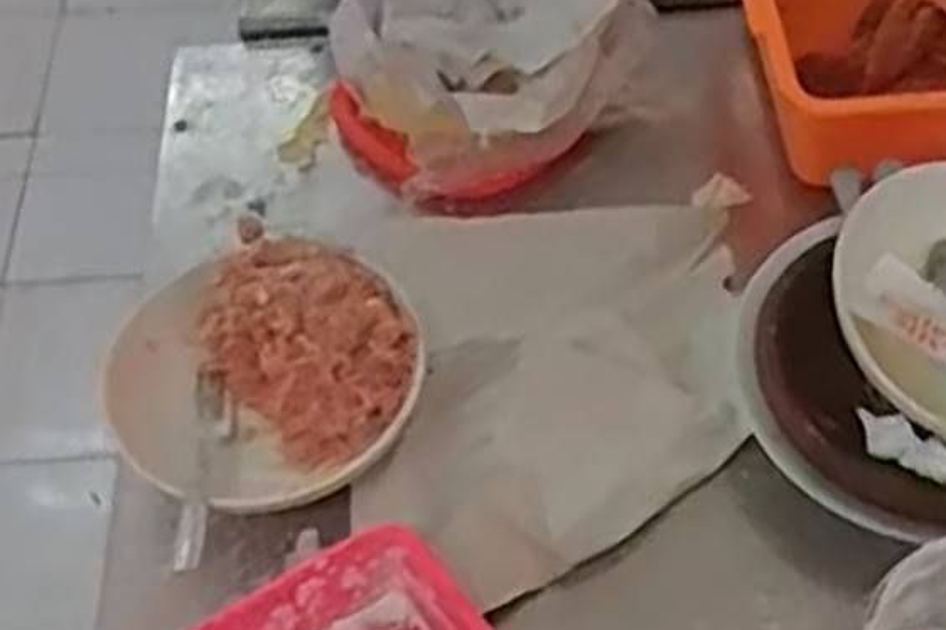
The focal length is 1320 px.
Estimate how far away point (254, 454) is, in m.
0.688
